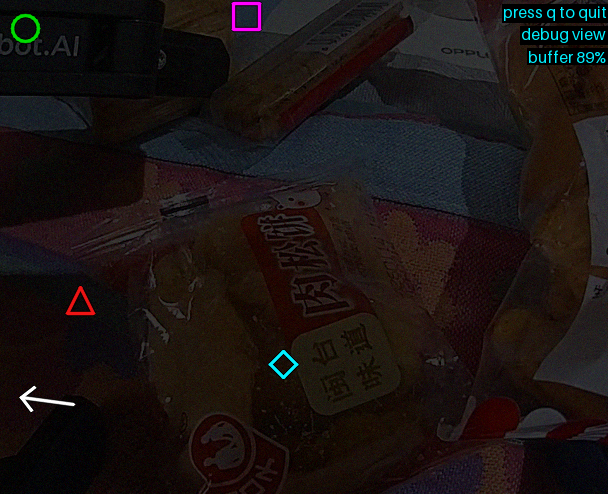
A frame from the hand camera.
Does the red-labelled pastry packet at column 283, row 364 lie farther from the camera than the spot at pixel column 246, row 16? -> no
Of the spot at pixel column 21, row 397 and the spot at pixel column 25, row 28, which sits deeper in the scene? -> the spot at pixel column 21, row 397
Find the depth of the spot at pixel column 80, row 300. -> 12.8 cm
